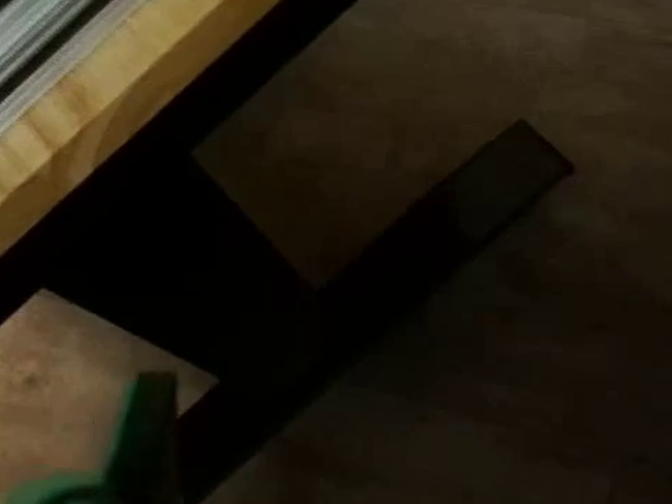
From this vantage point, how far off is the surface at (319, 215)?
115.4 centimeters

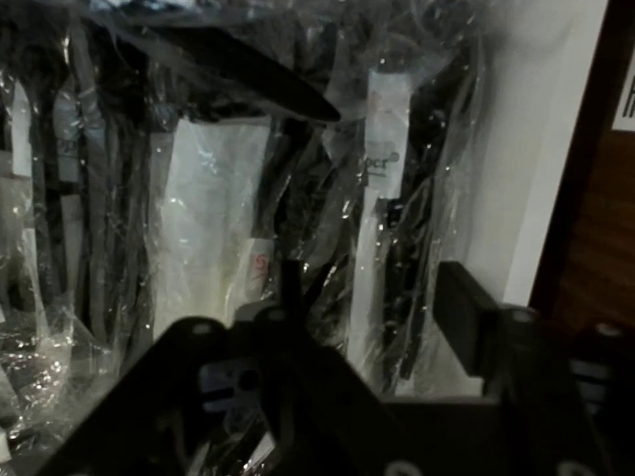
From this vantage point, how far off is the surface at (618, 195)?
23.0 centimeters

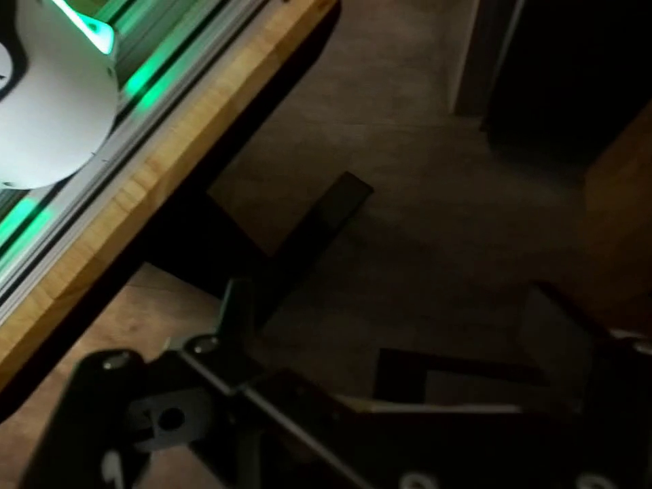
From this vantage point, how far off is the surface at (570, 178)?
114.1 centimeters

